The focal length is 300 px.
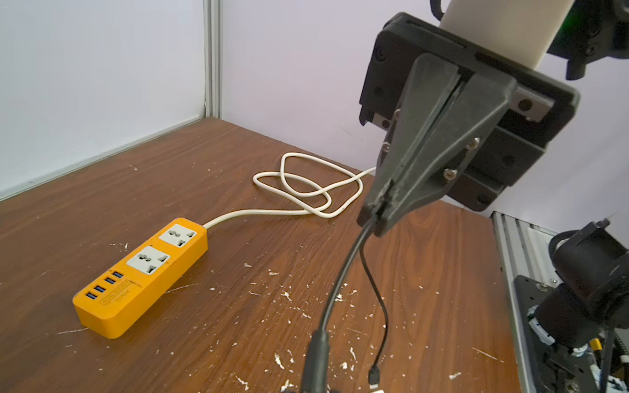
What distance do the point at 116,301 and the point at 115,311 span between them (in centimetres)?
1.0

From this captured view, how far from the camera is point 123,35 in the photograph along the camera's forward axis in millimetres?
531

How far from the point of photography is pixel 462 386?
1.040ft

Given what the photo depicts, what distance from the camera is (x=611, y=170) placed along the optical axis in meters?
0.54

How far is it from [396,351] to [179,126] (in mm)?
631

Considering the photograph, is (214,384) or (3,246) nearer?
(214,384)

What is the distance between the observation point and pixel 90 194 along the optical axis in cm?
45.0

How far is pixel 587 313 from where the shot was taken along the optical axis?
340mm

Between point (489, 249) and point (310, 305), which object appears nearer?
point (310, 305)

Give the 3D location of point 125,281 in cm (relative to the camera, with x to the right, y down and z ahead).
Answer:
(-19.9, 8.5, 30.1)

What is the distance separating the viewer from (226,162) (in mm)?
603

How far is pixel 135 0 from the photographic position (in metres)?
0.54

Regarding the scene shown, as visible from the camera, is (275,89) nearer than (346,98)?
No

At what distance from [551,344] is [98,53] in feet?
2.57

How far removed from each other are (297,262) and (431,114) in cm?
30.9

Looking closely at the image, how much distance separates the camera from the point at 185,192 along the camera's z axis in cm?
49.8

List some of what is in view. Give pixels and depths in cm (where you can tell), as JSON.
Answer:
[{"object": "orange power strip", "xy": [140, 277], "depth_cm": 31.1}, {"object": "black cable", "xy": [316, 362]}]

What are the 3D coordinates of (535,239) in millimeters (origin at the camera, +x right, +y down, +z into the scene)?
(424, 79, 579)
